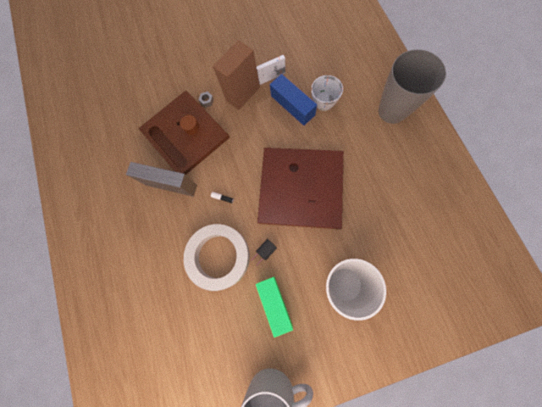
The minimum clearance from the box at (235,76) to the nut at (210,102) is 2.7 centimeters.
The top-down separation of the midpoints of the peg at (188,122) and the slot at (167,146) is 6.2 centimeters.
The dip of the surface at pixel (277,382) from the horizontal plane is 89°.
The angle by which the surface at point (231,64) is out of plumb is 89°.
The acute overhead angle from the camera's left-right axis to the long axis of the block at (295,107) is 47°.
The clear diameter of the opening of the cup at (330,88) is 5.6 centimeters.
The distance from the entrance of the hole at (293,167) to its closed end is 1.2 centimeters.
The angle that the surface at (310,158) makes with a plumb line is 90°.
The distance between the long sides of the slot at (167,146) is 2.4 centimeters.
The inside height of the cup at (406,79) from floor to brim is 11.0 centimeters.
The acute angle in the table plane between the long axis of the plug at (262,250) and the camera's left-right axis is 47°.
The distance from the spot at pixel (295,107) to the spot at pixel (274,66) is 10.4 centimeters.
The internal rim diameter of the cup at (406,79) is 8.0 centimeters.
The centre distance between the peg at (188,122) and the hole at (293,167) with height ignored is 22.4 centimeters.
